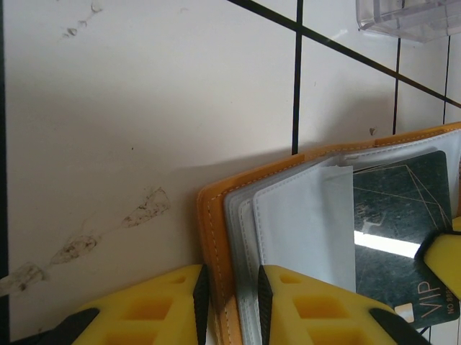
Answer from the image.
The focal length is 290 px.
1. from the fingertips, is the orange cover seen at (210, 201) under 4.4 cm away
Yes.
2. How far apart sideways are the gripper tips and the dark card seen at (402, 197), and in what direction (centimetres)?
7 cm to the right to line up with the dark card seen at (402, 197).
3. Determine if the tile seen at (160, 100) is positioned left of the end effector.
Yes.
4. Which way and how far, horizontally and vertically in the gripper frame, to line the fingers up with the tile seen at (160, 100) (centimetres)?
The alignment correction needed for the tile seen at (160, 100) in gripper coordinates is 2 cm to the left and 5 cm up.
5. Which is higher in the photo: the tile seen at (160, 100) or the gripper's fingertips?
In the photo, the tile seen at (160, 100) appears higher than the gripper's fingertips.
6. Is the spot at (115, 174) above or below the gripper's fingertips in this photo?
In the photo, the spot at (115, 174) is above the gripper's fingertips.
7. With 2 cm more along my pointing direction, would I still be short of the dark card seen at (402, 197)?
Yes.
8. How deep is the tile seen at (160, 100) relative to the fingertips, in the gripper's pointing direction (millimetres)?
About 15 mm along the axis.
